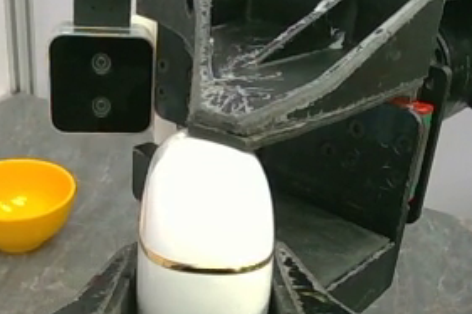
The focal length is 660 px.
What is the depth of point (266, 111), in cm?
12.5
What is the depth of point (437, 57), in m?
0.24
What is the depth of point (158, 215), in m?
0.12
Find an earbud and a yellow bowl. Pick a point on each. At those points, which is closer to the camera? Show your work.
Earbud: at (207, 229), depth ≈ 11.6 cm
Yellow bowl: at (12, 200), depth ≈ 66.0 cm
Comparison: 11.6 < 66.0
Closer: earbud
